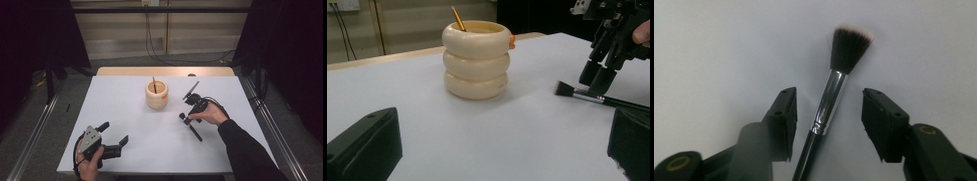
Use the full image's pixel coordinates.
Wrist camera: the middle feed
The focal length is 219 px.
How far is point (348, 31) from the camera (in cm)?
127.9
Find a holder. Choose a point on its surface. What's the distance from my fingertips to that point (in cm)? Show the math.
Where the fingertips would meet: pixel (500, 115), depth ≈ 11.4 cm
Holder: pixel (476, 59), depth ≈ 29.5 cm
Forward = object depth − fingertip depth = 29.5 − 11.4 = 18.1 cm
Right of the fingertips ≈ -1.7 cm
Down from the fingertips ≈ -6.3 cm
Distance = √(forward² + right² + down²) = √(18.1² + (-1.7)² + (-6.3)²) = 19.2 cm
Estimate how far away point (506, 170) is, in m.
0.220
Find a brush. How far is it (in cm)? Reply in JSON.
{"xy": [603, 100], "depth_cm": 33.5}
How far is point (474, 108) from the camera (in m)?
0.314
